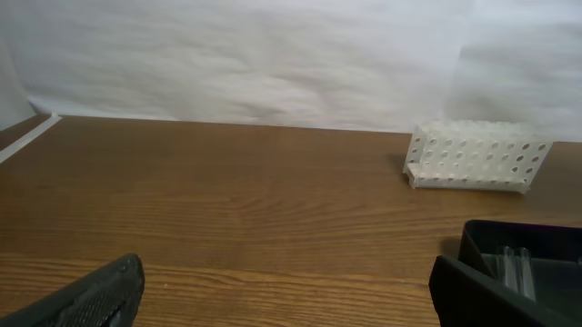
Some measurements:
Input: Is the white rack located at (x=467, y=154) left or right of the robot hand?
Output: Right
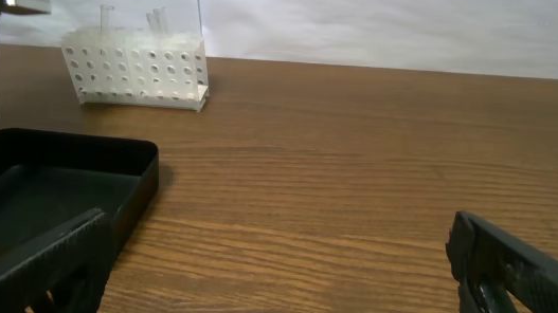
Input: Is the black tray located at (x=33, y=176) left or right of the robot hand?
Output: Left
